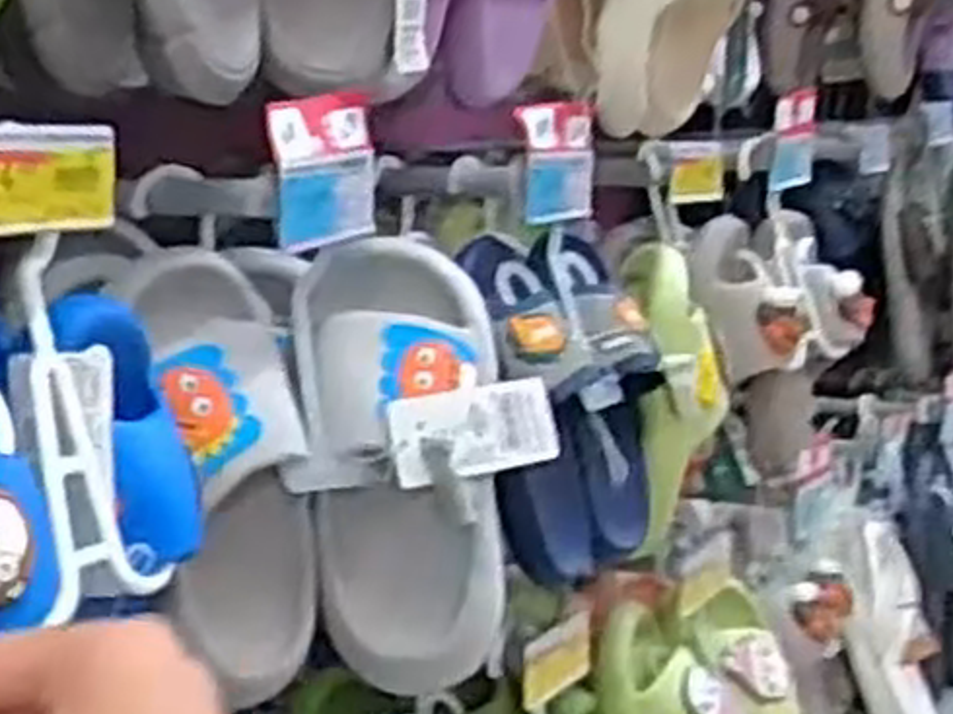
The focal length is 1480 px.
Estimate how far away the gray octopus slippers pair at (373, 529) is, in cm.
75.4
